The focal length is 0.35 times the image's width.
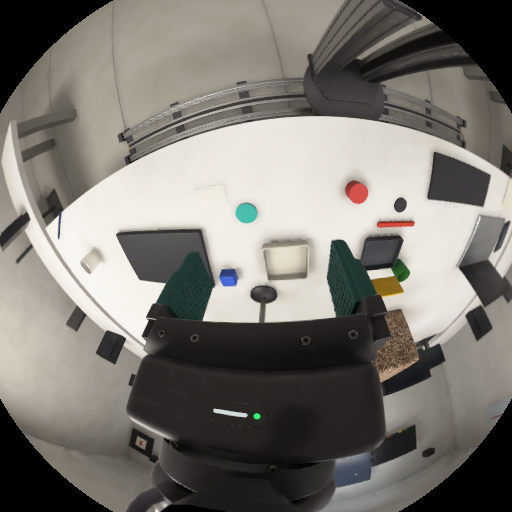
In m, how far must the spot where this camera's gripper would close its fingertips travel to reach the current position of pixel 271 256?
0.388

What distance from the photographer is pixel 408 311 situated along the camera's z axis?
693 mm

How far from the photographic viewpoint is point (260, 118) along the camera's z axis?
2.666 feet

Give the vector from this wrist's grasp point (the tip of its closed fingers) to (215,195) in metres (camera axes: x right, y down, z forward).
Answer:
(-0.108, -0.158, 0.284)

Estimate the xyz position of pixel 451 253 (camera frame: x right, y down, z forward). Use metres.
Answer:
(0.860, -0.011, 0.430)

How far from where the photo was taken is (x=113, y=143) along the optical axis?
877 mm

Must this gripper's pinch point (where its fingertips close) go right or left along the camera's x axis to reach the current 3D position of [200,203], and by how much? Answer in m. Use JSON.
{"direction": "left", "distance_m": 0.152}

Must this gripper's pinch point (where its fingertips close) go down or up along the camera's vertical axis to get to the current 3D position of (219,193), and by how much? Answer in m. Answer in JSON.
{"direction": "up", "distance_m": 0.162}

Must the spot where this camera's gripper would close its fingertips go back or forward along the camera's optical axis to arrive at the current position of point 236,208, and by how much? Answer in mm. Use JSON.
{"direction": "forward", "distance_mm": 302}

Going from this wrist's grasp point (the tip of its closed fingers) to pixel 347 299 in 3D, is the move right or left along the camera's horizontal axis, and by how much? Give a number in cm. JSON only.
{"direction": "right", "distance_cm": 4.0}

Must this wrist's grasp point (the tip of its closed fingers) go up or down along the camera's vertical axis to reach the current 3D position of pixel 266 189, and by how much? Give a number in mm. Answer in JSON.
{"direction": "up", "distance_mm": 165}

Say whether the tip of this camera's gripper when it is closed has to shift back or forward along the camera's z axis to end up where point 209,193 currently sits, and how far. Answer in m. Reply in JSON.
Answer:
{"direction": "forward", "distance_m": 0.282}

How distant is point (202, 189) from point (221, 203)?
61 millimetres

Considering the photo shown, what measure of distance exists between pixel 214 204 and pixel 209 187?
0.155 ft

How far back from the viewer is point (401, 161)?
0.295 meters

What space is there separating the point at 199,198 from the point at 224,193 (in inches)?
2.73

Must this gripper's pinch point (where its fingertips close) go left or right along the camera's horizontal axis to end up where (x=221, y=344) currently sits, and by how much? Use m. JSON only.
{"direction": "left", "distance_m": 0.020}

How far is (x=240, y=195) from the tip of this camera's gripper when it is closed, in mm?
327

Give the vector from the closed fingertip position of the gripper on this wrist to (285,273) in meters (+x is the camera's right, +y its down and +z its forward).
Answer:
(0.087, 0.049, 0.425)

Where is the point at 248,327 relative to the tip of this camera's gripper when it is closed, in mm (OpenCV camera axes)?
(-10, 20, -66)
